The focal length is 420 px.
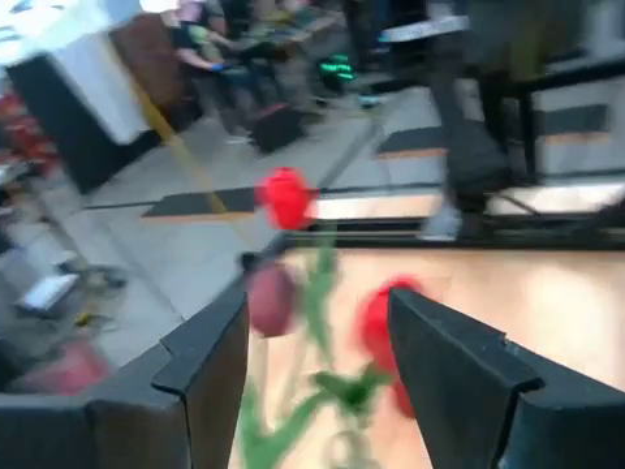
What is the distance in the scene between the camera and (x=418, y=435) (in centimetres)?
46.5

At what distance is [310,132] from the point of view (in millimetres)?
4548

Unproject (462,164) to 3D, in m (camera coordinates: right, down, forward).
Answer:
(0.211, -0.099, 0.617)

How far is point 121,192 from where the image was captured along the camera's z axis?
5.083m

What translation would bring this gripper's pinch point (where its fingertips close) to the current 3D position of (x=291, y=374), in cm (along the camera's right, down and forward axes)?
(-3.3, 17.9, 48.8)

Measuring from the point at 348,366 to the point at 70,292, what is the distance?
2996 mm

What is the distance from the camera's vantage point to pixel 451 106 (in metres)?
0.621

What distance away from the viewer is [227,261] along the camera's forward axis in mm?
2816

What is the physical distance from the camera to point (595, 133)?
8.505ft

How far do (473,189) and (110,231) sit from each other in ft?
13.711

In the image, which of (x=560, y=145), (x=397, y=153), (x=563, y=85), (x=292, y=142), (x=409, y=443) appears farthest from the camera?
(x=292, y=142)

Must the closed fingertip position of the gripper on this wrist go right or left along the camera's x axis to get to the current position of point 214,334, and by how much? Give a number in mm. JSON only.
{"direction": "left", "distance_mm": 19}

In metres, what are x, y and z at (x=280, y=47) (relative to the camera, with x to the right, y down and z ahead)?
(-0.359, -2.054, 4.634)

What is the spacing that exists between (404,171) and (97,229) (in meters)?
3.159

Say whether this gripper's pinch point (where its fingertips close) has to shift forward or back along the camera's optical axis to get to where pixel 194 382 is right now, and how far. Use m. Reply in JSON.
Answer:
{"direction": "back", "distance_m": 0.049}

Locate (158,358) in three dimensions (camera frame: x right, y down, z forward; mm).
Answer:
(-25, 20, 66)

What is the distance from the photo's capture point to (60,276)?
3.025 metres

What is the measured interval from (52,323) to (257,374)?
280.9 cm

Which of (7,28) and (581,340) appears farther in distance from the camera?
(7,28)

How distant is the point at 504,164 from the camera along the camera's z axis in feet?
1.995

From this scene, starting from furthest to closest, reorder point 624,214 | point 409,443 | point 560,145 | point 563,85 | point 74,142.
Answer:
point 74,142 → point 560,145 → point 563,85 → point 624,214 → point 409,443

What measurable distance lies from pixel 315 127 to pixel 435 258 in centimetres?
410.2

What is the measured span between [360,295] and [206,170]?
14.253ft

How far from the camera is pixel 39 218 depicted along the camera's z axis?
9.079 feet

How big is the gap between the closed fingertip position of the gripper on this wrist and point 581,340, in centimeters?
50.6

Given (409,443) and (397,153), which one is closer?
(409,443)

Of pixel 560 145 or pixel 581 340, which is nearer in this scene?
pixel 581 340
